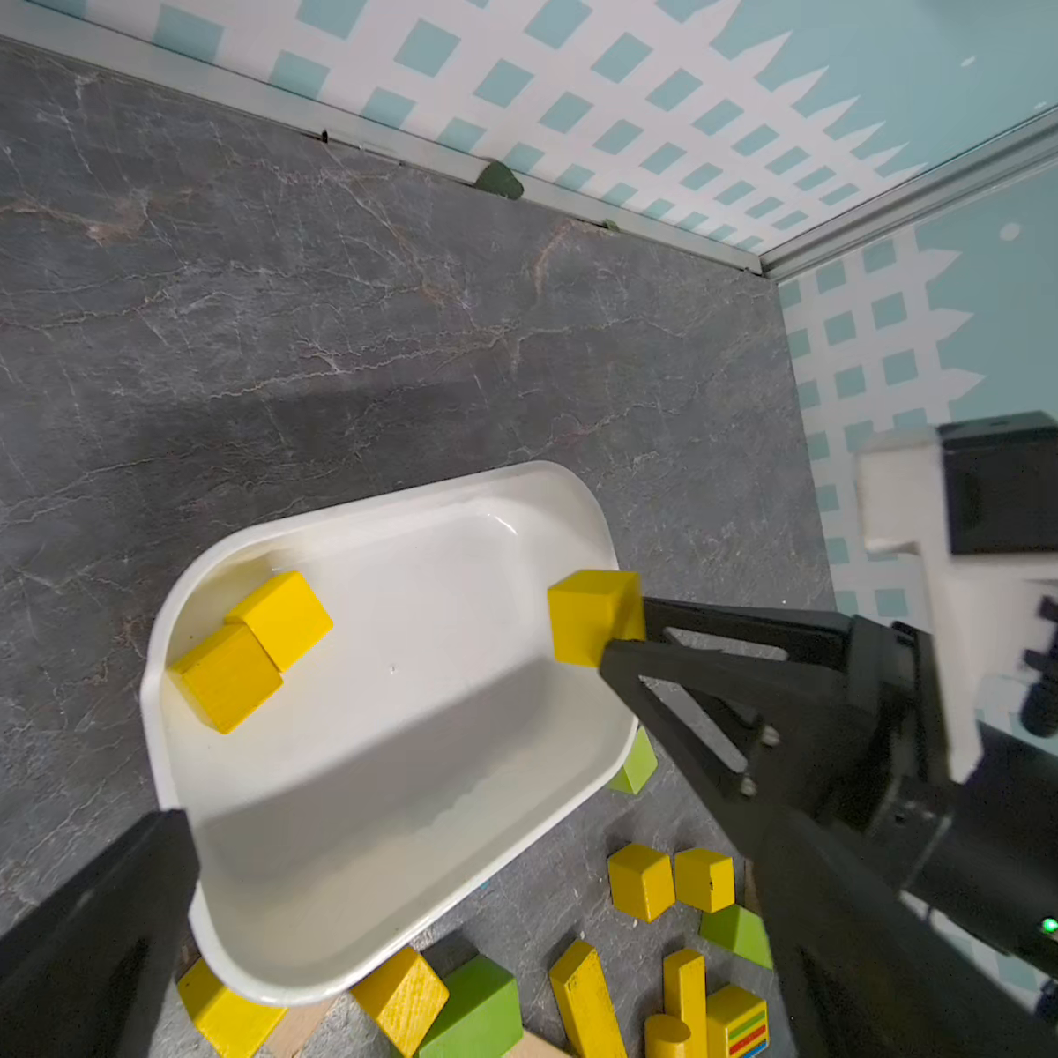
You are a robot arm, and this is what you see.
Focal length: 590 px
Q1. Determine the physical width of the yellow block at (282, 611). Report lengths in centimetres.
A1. 3.4 cm

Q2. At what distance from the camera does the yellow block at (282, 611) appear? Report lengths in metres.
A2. 0.253 m

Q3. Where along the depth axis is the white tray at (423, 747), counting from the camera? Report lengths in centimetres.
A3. 31.8 cm

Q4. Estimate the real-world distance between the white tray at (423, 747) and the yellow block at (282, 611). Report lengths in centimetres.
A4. 11.6 cm

